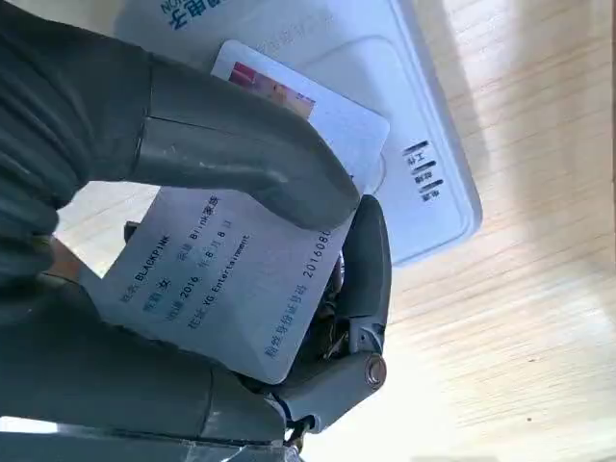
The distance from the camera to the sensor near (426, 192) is 16 cm.
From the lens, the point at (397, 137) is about 14 cm away.
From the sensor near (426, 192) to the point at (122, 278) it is 11 cm.
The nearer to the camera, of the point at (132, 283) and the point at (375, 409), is the point at (132, 283).
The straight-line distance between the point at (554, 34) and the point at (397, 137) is 7 cm.
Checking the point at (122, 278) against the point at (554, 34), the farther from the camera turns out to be the point at (554, 34).
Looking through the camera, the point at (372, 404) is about 29 cm away.
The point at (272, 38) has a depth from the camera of 13 cm.
